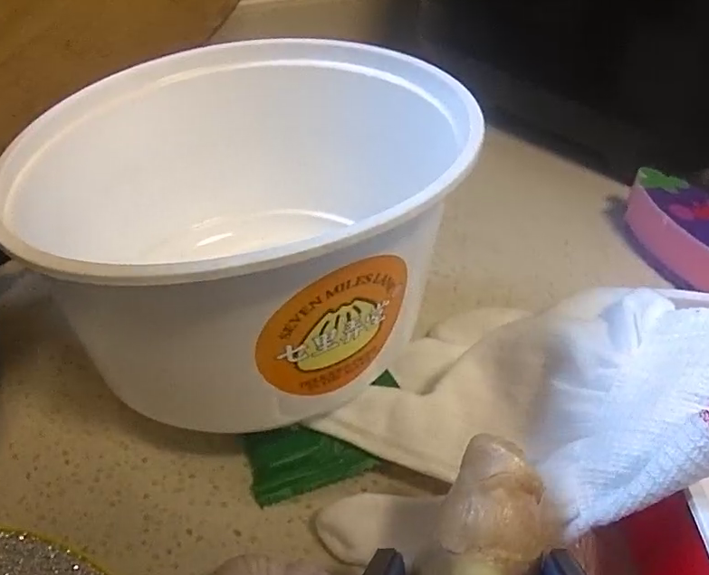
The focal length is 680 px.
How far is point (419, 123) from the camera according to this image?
21.7cm

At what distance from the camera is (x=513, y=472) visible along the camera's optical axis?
14.4cm

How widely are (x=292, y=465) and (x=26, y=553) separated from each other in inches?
3.51

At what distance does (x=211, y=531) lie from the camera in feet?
0.633

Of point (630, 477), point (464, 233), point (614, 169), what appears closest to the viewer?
point (630, 477)

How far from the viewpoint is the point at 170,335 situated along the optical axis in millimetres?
165

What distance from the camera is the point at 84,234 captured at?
0.222m

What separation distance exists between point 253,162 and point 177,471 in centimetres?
12.1

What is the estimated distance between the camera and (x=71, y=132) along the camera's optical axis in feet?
0.744

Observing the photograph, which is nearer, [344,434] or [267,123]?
[344,434]

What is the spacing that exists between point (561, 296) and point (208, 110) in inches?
7.03

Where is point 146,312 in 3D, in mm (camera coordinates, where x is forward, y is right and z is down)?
(158, -50, 5)

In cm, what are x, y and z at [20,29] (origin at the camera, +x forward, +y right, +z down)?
(28.1, -16.3, -12.8)

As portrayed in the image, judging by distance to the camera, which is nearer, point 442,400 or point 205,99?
point 442,400

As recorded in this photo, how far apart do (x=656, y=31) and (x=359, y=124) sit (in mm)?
238

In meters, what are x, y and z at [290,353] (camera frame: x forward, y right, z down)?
(0.178, -0.017, 0.017)

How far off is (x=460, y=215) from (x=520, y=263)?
1.89 inches

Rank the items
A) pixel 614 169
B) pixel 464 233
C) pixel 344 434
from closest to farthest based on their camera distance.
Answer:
pixel 344 434 < pixel 464 233 < pixel 614 169

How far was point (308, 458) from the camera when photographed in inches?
8.36

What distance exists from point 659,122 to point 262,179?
263 mm

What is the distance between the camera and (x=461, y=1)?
0.451m

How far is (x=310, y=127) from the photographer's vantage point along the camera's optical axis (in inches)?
10.05

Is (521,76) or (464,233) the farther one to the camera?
(521,76)
